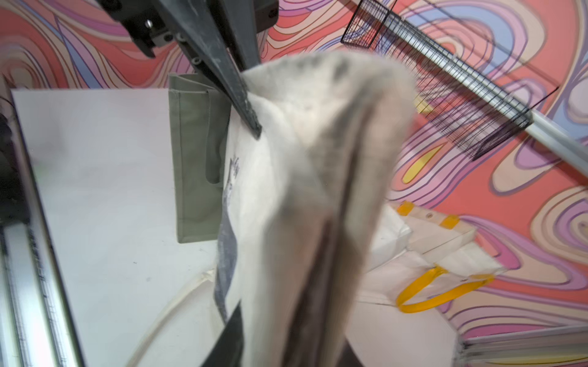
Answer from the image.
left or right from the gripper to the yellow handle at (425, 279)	right
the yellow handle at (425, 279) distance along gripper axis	0.220 metres
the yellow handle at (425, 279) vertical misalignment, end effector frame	0.248 metres down
